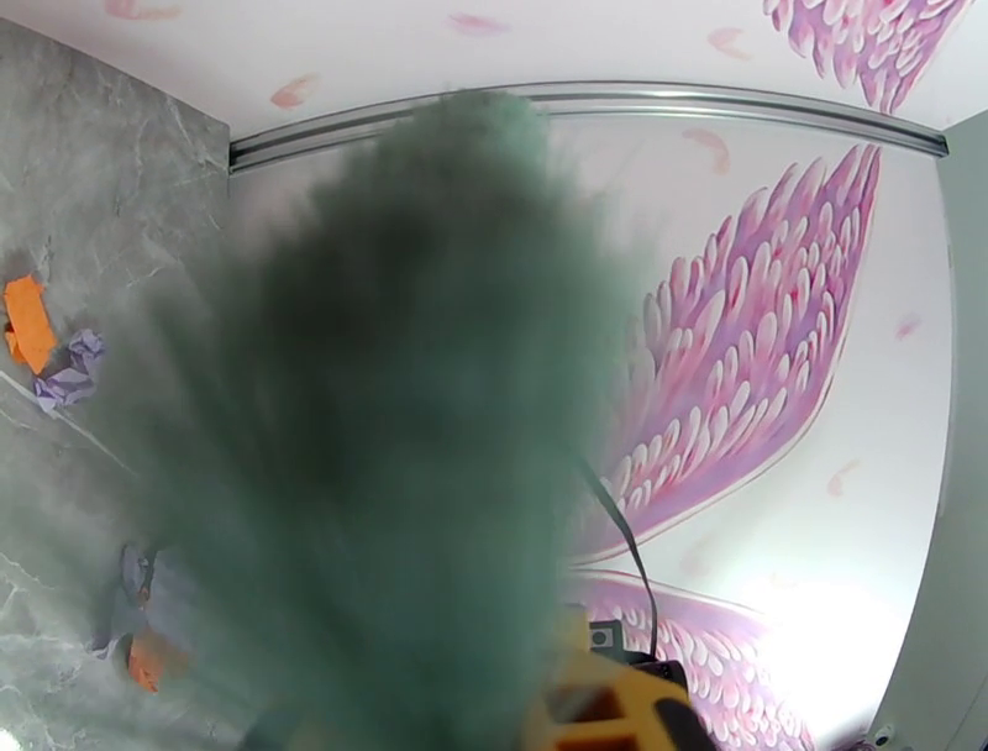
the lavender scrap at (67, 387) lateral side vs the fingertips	Left
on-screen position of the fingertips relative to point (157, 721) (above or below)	Above
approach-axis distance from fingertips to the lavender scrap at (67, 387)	16.8 centimeters
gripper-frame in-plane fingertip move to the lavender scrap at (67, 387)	27.1 centimeters to the left, 3.1 centimeters down
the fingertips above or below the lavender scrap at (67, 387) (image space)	Below
